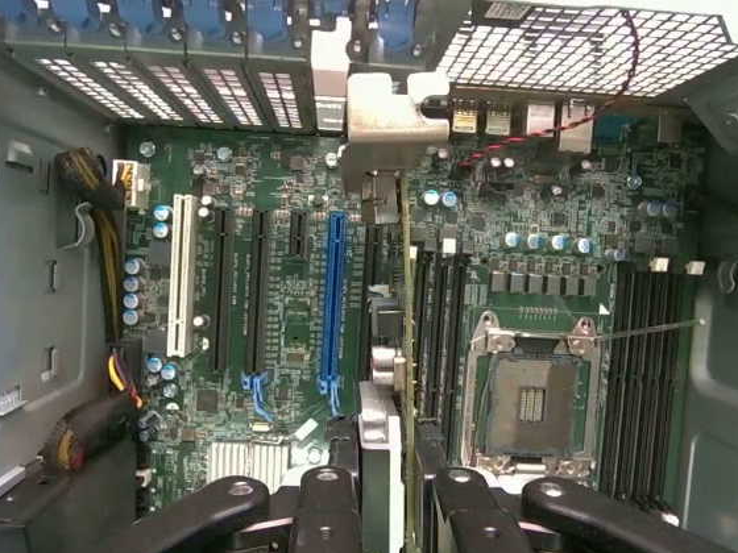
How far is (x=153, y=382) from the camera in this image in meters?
0.272

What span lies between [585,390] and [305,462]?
16.4 centimetres

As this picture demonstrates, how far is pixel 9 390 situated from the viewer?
19.5 centimetres

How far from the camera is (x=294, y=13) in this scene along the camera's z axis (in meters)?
0.174

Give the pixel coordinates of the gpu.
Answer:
[385,354]

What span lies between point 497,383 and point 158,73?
227mm

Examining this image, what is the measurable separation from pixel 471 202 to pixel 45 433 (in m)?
0.238

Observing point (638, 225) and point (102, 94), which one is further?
point (638, 225)

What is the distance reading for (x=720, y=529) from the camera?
27.4 centimetres

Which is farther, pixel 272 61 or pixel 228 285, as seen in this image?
pixel 228 285

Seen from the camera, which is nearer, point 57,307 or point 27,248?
point 27,248

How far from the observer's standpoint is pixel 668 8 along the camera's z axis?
5.56 inches

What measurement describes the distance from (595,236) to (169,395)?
0.253 metres

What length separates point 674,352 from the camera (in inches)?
11.68

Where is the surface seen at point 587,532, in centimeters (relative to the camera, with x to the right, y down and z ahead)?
(3.9, 4.6, 9.3)

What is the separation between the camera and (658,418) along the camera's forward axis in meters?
0.300

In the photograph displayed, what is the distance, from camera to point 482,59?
0.728 ft

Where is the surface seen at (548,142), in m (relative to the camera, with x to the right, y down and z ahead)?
(0.093, -0.069, 0.272)
